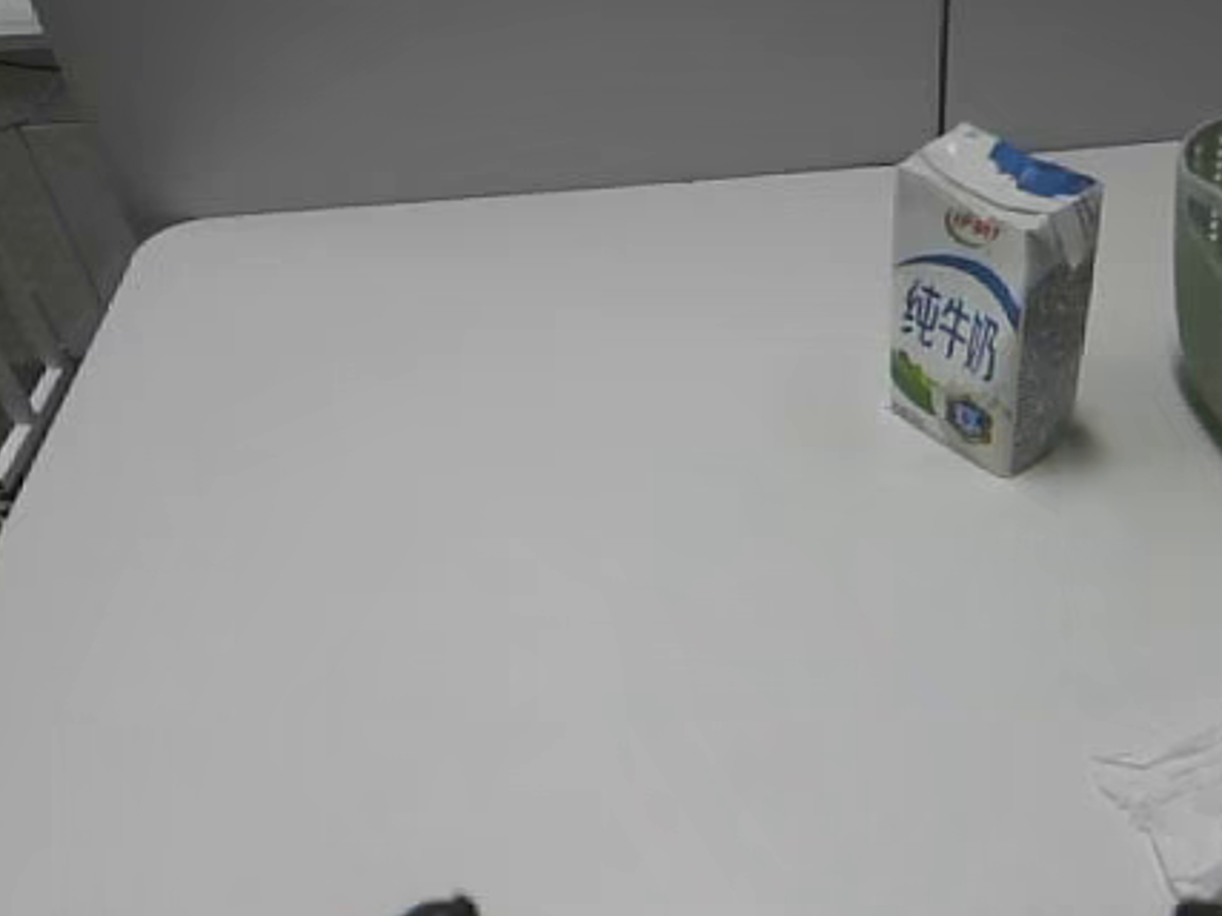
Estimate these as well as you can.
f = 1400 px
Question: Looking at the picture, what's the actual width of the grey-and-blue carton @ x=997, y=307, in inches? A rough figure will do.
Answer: About 3 inches.

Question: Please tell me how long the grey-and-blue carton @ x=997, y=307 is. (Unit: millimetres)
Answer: Roughly 107 millimetres.

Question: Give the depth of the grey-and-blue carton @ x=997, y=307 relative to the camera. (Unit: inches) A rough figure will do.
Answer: About 18 inches.

